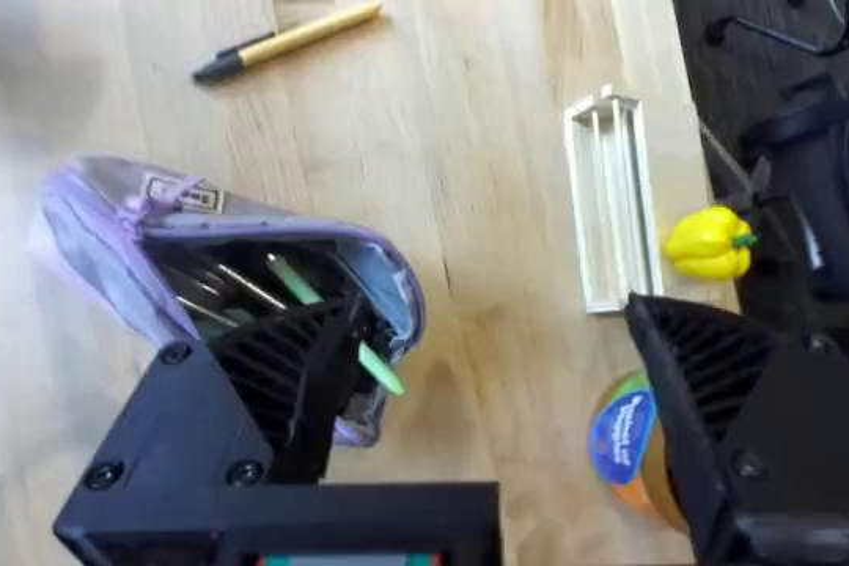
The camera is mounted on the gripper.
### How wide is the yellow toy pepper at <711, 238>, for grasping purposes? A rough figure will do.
Just about 6 cm.

